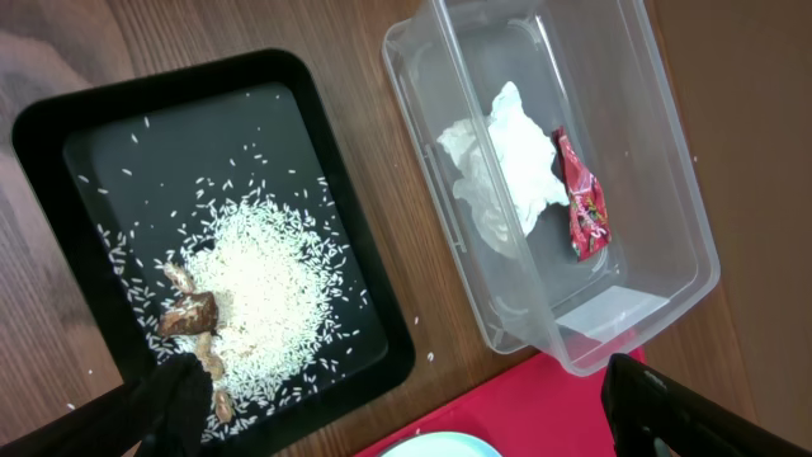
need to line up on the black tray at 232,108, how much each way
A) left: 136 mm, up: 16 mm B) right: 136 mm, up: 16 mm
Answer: A) left: 136 mm, up: 16 mm
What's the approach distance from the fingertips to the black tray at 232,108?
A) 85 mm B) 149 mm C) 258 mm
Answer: C) 258 mm
